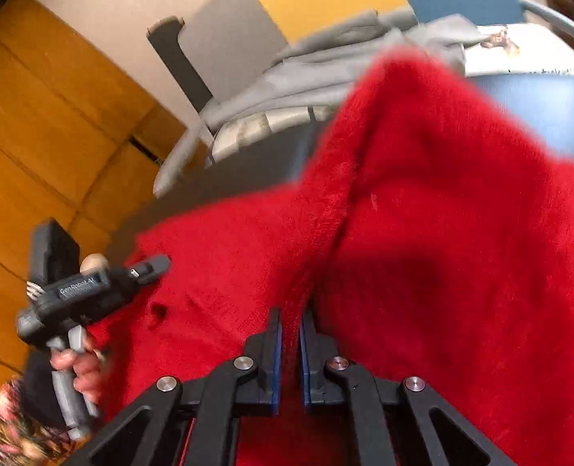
depth of the surface at <278, 142>: 273 millimeters
the surface at <358, 153> observed depth: 120 millimeters
range to the surface at <380, 105>: 111 millimeters
measured depth of the surface at <221, 171>: 333 millimeters
the surface at <400, 268> depth (from camera): 108 millimeters
